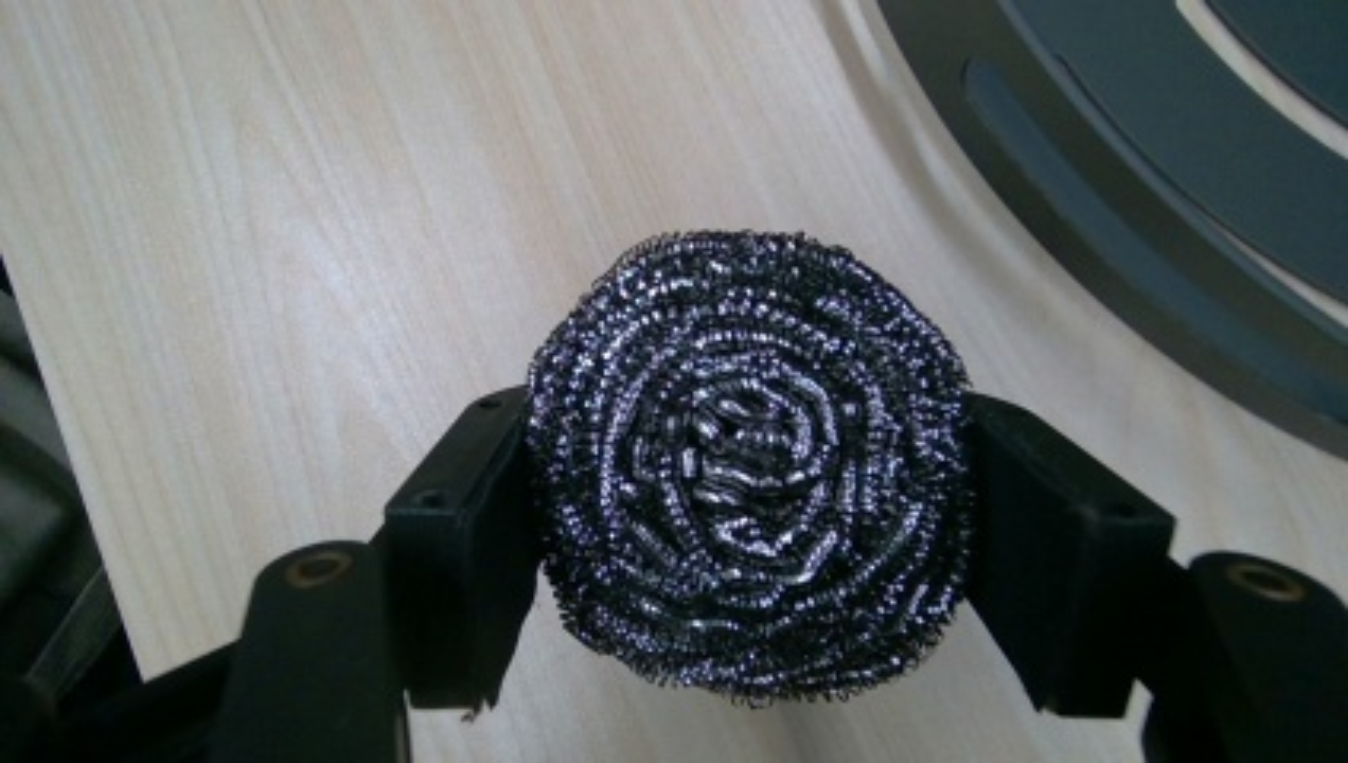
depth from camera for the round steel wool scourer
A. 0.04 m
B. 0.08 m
B

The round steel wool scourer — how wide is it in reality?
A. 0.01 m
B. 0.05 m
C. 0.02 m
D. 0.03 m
B

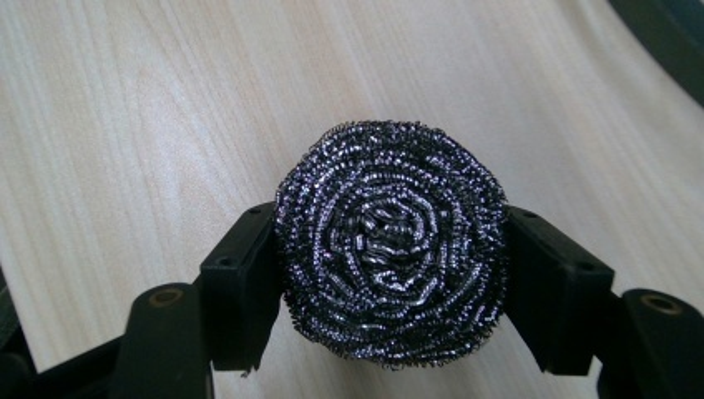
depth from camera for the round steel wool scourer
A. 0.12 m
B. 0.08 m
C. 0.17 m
B

